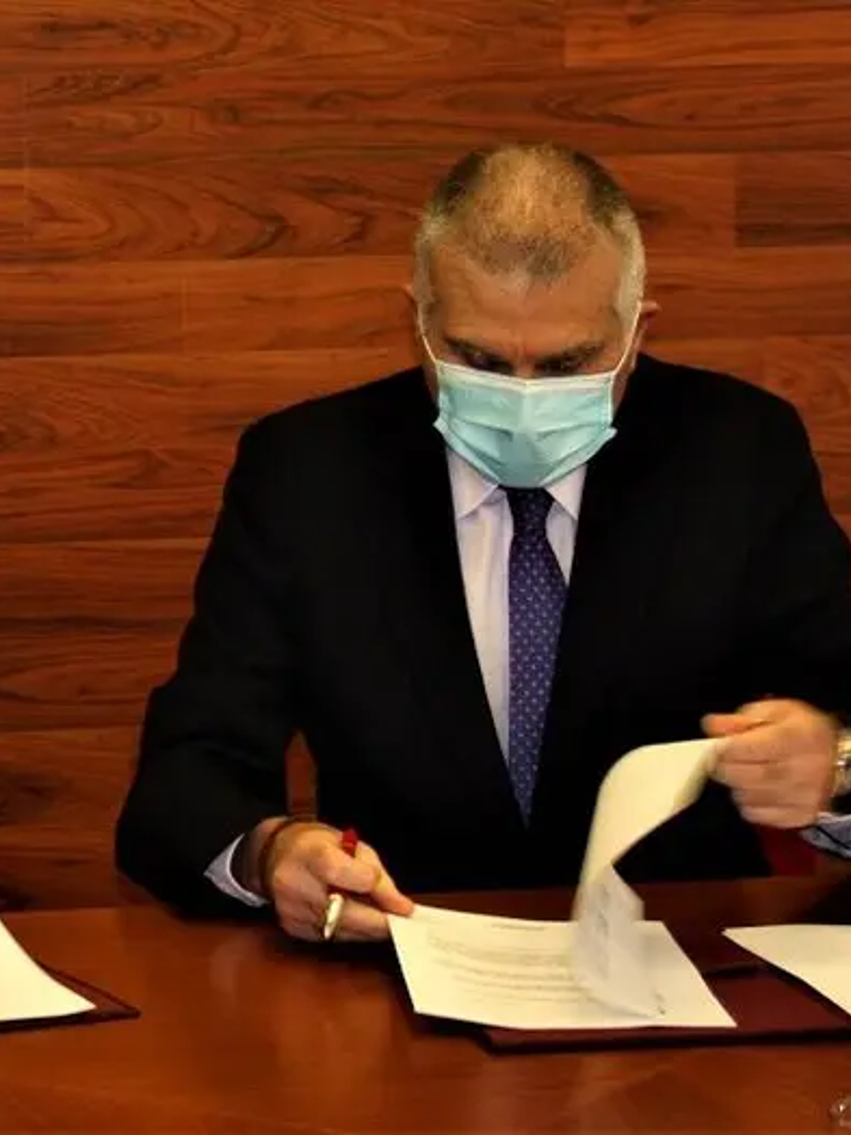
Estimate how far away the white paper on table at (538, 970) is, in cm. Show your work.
Endpoints: (397, 966), (710, 987)
Physical size ~ 29.6 cm
Apparent size = sqrt((710 - 397)**2 + (987 - 966)**2) = 314 px
Focal length ~ 2780 px
Depth = focal length * physical size / apparent size = 2780 * 29.6 / 314 = 262.1 cm
